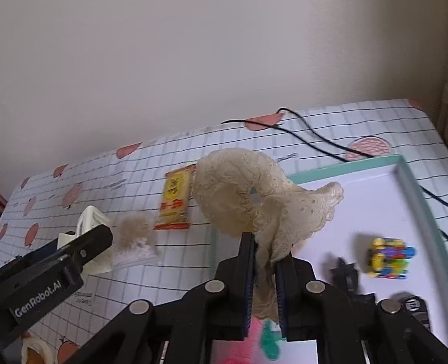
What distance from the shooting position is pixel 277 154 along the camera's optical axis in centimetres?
34.0

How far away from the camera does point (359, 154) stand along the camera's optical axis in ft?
0.943

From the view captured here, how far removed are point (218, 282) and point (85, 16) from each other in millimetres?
489

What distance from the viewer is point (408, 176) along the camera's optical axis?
8.41 inches

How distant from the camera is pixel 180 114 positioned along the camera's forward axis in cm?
48.3

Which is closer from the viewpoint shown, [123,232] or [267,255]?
[267,255]

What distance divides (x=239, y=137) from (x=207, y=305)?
1.120 ft

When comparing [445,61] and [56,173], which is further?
[56,173]

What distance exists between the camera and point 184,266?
282 mm

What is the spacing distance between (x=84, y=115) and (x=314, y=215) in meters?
0.591

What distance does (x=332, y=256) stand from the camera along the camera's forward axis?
0.726ft

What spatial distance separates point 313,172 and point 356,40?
0.244m

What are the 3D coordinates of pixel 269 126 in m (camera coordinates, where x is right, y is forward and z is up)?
(0.072, 0.380, 0.088)

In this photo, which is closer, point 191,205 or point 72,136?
point 191,205

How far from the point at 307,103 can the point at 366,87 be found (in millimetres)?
115

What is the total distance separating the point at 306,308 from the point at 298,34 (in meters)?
0.381

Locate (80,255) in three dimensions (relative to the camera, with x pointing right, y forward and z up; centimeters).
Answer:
(-10.0, 14.2, -4.9)

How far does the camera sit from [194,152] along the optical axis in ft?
1.339

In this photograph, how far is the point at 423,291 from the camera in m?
0.158

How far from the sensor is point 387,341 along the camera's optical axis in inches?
1.79

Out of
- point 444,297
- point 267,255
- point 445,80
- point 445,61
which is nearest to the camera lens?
point 267,255

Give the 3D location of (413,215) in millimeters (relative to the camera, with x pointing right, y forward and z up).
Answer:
(202, 205, -39)

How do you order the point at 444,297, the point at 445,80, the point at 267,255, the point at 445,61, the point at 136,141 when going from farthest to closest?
the point at 136,141 > the point at 445,80 > the point at 445,61 > the point at 444,297 > the point at 267,255
